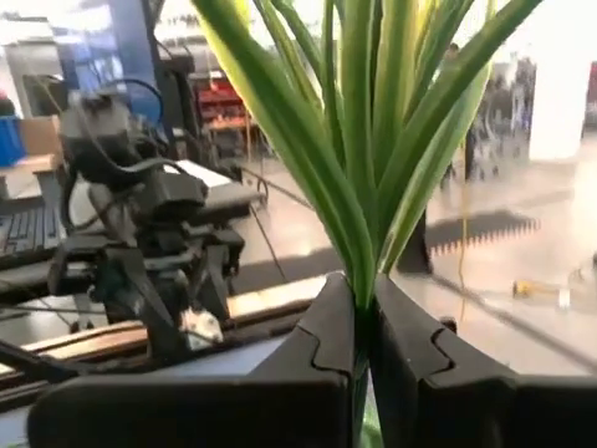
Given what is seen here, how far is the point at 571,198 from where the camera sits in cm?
391.3

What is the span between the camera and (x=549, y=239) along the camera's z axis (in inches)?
121.39

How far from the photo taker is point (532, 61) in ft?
14.566

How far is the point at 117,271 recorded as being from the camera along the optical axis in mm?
353

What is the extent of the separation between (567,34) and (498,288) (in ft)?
11.213

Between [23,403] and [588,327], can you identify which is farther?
[588,327]

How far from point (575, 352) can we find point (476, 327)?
45.1 cm

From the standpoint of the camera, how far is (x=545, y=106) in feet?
14.735

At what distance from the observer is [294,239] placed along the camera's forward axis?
357.2cm

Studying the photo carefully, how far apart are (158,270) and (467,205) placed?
4.226 metres

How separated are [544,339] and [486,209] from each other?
226.6 cm

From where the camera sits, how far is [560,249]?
288.8 cm

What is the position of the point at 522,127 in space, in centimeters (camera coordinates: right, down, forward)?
(272.6, -117.0, 470.6)

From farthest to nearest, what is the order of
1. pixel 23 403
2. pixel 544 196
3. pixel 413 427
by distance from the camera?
1. pixel 544 196
2. pixel 23 403
3. pixel 413 427

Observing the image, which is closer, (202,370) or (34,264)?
(202,370)

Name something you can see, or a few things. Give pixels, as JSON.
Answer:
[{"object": "leaves", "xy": [352, 125]}]

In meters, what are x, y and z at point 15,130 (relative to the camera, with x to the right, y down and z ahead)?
(-1.404, -0.467, 2.074)

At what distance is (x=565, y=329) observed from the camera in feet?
6.485
